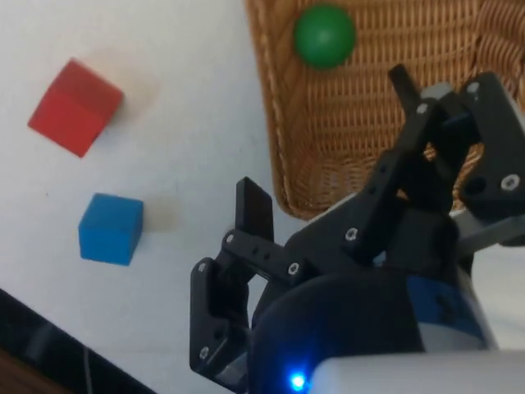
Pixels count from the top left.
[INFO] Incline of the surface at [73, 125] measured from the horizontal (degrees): 0
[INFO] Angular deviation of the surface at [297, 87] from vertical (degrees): 21
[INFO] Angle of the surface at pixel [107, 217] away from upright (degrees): 1
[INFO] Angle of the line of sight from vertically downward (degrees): 41
